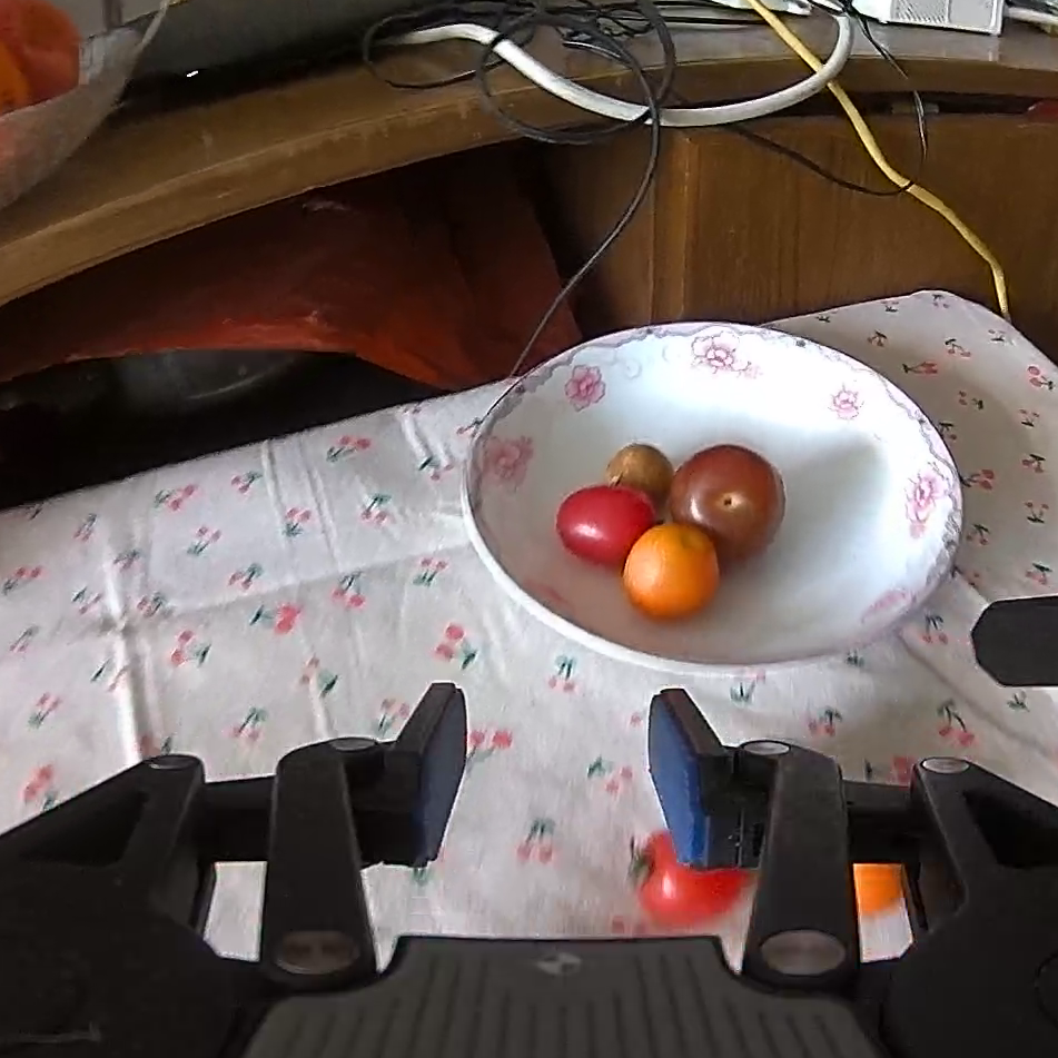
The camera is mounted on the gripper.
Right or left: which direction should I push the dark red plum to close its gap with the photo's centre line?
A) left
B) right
A
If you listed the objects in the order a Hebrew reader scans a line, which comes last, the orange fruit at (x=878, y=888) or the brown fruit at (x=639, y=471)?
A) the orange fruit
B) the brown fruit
B
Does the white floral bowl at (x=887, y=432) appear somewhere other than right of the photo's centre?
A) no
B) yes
A
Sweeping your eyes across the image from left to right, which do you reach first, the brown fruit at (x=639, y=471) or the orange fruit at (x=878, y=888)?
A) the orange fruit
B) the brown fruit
B
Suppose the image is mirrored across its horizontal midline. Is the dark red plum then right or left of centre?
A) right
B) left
A
